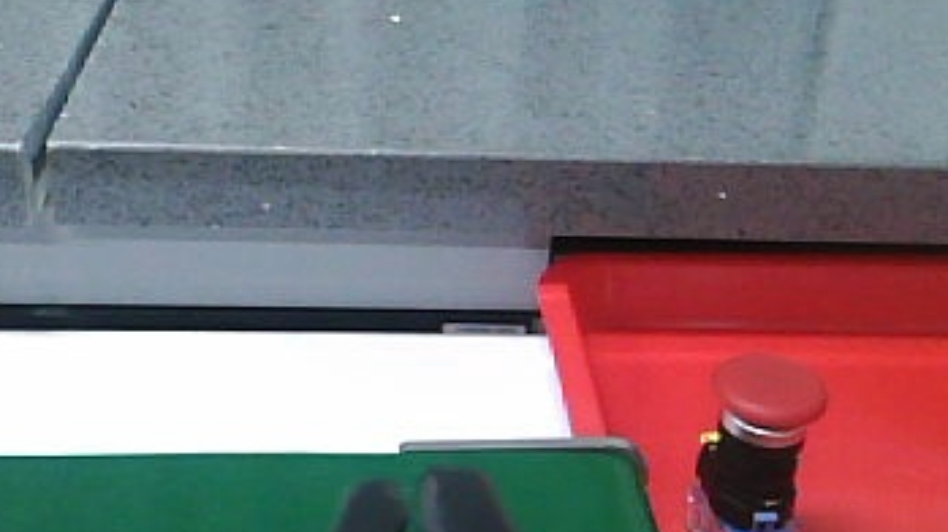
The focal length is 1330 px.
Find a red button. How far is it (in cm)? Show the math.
Pixel: (775, 394)
Opposite edges: (718, 392), (827, 392)
Size in the image = 827 - 718 = 109 px
True size ≈ 3.6 cm
Depth = focal length · true size / size in the image = 1330 · 3.6 / 109 = 43.9 cm
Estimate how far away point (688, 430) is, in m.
0.557
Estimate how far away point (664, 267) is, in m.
0.604
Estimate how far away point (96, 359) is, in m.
0.584
